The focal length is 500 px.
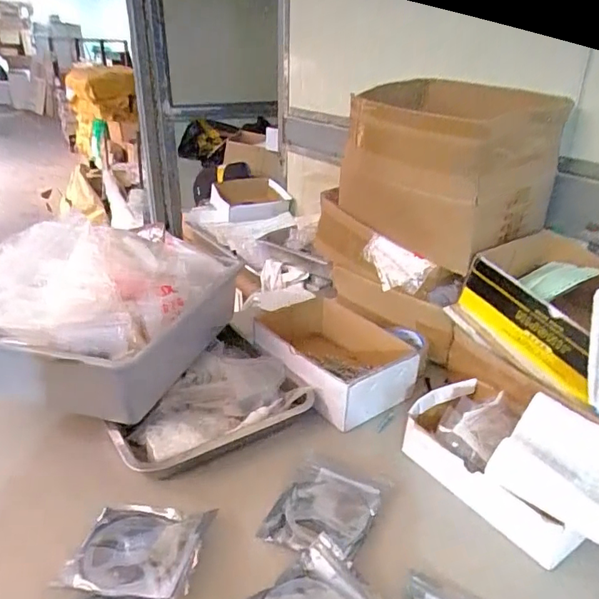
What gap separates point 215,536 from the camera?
579 millimetres

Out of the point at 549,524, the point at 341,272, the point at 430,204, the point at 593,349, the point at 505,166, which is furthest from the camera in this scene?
the point at 341,272

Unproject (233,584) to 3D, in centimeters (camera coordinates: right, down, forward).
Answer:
(-7.0, 30.2, 53.1)

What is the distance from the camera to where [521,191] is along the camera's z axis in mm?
821

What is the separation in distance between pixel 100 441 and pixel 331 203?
0.633 m

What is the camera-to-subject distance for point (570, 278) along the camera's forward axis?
0.802 meters

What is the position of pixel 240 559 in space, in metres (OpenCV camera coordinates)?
(-0.066, 0.290, 0.560)

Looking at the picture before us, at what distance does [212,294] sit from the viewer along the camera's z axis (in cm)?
85.1

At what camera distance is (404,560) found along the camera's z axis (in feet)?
1.862

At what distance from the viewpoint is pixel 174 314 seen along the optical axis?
0.764 meters

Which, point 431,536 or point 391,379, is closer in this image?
point 431,536

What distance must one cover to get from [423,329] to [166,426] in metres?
0.482

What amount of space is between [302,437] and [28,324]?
0.419m

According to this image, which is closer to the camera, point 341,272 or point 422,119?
point 422,119

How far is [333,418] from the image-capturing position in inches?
31.07

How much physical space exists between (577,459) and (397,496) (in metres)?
0.226

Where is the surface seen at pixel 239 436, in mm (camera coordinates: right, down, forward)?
(-83, 190, 695)

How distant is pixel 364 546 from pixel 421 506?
10.8 cm

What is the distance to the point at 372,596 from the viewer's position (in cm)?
52.7

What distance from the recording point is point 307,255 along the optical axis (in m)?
1.273

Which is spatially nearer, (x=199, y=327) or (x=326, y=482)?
(x=326, y=482)

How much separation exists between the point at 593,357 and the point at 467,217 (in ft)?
0.951

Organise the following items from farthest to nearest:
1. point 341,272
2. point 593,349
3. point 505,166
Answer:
point 341,272
point 505,166
point 593,349
